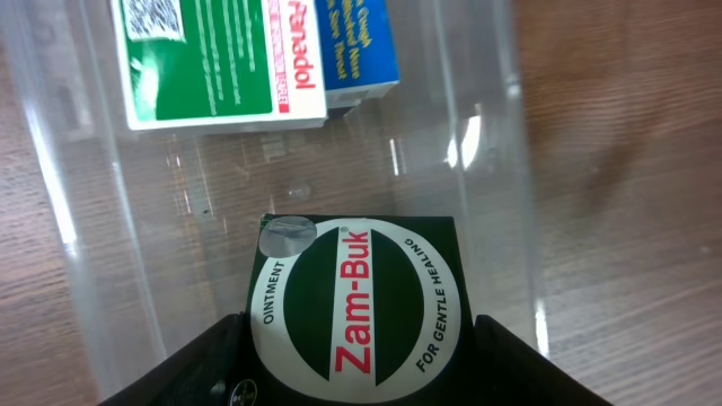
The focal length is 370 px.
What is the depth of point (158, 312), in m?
0.187
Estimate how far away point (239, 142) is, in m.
0.191
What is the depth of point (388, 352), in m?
0.079
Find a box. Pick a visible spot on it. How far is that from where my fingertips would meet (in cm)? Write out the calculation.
Where the fingertips would meet: at (358, 333), depth: about 9.5 cm
Box: at (219, 56), depth: about 9.2 cm
Forward = object depth - fingertip depth = 9.2 - 9.5 = -0.3 cm
Right of the fingertips: about -3.5 cm
Down from the fingertips: about -7.1 cm
Straight-line distance = sqrt(forward^2 + right^2 + down^2) = sqrt((-0.3)^2 + (-3.5)^2 + (-7.1)^2) = 7.9 cm
